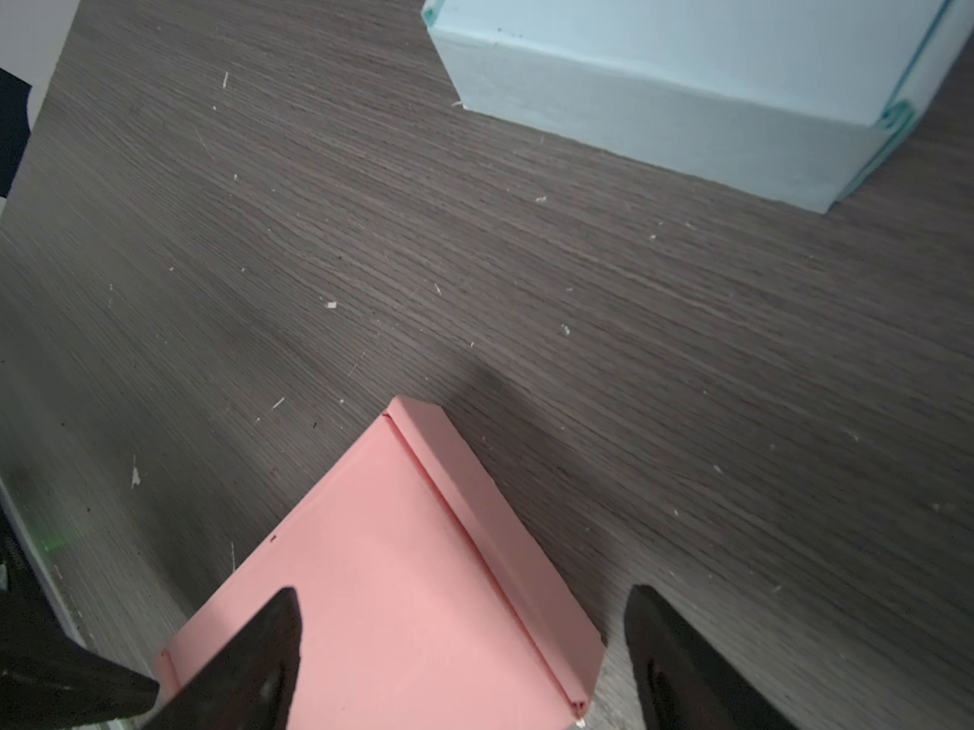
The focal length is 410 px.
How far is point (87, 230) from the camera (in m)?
0.32
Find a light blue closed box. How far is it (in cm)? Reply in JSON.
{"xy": [701, 83], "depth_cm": 11.4}
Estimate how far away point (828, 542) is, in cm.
12.4
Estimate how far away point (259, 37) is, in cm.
25.7
